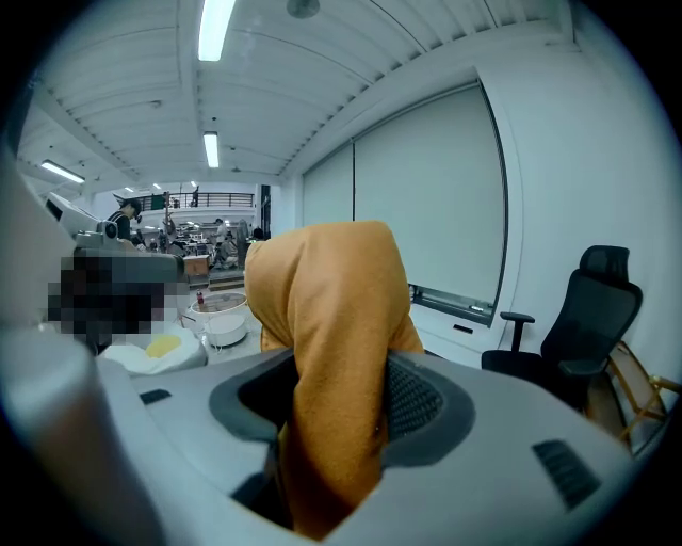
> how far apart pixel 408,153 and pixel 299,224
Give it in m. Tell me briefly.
The distance separating pixel 408,153 and pixel 299,224 is roughly 2.64 meters.
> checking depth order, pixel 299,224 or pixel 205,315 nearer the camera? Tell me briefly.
Of pixel 299,224 and pixel 205,315, the lower depth value goes to pixel 205,315.
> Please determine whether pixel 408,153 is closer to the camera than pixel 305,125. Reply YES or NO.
YES.
